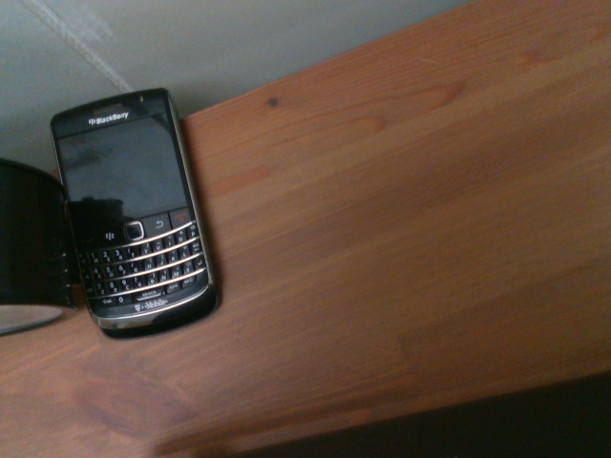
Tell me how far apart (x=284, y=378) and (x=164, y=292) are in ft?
0.217

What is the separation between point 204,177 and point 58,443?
5.39 inches

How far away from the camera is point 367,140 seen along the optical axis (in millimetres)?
272

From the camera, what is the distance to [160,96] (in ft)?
0.873

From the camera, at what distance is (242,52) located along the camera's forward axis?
0.990 feet

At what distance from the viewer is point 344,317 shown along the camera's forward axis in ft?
0.869

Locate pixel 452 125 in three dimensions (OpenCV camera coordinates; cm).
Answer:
(6.8, -4.6, 27.1)

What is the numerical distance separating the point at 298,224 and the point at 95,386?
11.8 centimetres

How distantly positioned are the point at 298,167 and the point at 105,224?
0.298 feet

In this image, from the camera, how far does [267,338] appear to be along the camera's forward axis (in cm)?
26.5

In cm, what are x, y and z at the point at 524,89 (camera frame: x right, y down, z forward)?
(10.1, -6.3, 27.1)

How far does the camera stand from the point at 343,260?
26.7 cm

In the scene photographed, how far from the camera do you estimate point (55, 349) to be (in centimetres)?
26.9

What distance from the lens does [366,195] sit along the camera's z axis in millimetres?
270

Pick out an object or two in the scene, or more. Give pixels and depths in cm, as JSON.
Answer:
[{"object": "phone", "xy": [135, 209], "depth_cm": 26.1}]
